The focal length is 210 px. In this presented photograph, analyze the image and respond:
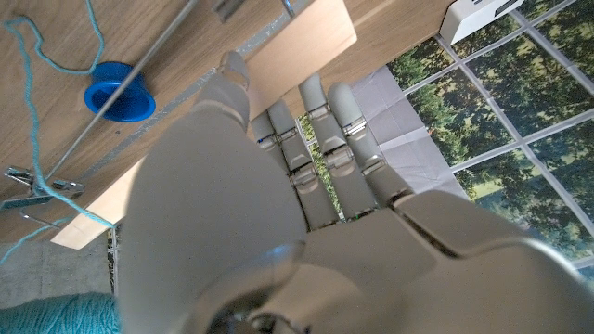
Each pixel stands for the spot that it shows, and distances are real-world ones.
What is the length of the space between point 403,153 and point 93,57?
0.573 meters

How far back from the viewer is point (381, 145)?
50.0cm

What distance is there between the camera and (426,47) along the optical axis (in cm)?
51.0

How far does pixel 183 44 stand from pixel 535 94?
653 millimetres

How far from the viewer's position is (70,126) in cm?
36.1

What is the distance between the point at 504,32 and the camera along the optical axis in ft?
1.481

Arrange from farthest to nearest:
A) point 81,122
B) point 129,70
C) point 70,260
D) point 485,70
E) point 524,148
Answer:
1. point 70,260
2. point 485,70
3. point 524,148
4. point 81,122
5. point 129,70

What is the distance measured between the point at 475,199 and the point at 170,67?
601 millimetres

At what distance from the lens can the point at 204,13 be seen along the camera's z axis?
0.930 ft

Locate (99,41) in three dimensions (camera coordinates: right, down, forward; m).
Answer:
(-0.251, -0.157, 0.269)

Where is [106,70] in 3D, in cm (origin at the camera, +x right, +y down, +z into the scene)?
(-25.9, -12.9, 28.7)

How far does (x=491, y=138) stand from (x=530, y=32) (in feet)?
0.732

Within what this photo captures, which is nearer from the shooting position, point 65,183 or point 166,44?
point 166,44

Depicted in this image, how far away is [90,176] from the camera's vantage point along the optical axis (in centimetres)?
49.7

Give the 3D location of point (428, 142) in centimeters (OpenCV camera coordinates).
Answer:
(30.5, -6.1, 46.3)

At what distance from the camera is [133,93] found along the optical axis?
326 millimetres

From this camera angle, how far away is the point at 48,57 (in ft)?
0.866

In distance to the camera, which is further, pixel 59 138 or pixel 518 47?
pixel 518 47

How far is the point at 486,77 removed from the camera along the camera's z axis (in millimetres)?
446

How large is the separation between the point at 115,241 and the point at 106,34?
82.2cm

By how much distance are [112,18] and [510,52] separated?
2.341ft

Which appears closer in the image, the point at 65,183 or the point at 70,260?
the point at 65,183

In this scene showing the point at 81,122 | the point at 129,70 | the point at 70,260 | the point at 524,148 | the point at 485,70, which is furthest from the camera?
the point at 70,260
